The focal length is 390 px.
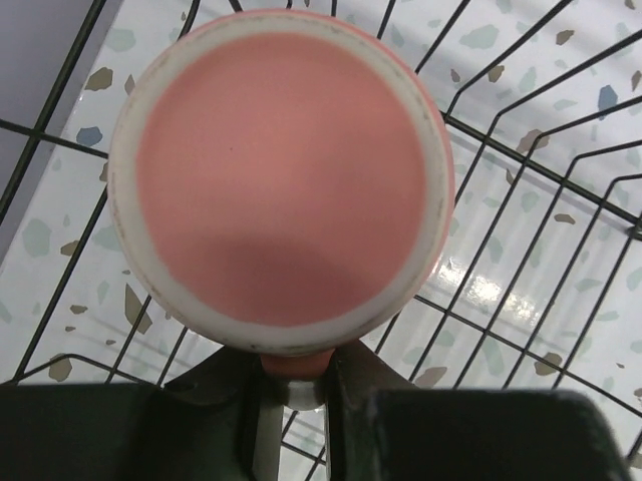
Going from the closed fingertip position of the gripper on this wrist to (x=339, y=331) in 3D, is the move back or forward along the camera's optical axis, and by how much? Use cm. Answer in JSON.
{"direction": "back", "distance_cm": 7.5}

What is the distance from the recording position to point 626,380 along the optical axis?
257 mm

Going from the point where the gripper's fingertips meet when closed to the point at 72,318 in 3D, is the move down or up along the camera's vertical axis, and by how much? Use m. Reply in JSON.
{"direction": "down", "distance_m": 0.023}

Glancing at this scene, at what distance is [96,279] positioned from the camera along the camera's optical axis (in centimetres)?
24.5

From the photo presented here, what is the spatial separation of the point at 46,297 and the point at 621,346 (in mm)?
374

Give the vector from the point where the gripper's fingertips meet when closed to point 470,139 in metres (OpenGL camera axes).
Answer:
(0.098, 0.090, -0.096)

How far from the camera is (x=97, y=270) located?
0.244 metres

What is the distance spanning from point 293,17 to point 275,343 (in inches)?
2.43

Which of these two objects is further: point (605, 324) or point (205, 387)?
point (605, 324)

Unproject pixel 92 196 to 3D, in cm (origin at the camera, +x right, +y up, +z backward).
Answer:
(-14.6, 2.9, -24.2)

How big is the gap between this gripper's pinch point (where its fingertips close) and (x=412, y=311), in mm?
122

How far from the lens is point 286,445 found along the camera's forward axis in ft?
0.822

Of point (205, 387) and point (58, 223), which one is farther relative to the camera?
point (58, 223)

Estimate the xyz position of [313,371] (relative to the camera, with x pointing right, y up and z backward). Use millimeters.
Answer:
(-3, -30, -92)

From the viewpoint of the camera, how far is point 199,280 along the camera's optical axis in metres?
0.072

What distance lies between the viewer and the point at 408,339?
252 mm

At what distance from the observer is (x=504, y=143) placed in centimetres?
24.5

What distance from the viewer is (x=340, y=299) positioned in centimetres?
7.2

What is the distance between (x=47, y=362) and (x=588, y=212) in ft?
1.180

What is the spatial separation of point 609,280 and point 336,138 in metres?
0.255

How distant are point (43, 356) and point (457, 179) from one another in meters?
0.286

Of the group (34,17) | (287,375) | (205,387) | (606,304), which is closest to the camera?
(205,387)

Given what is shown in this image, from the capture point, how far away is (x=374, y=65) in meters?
0.075

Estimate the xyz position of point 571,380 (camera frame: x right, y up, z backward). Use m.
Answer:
(0.161, -0.090, -0.256)

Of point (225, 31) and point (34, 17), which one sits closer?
point (225, 31)

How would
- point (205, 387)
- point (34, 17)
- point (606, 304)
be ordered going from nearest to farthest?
point (205, 387) < point (34, 17) < point (606, 304)

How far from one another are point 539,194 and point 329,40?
220 mm
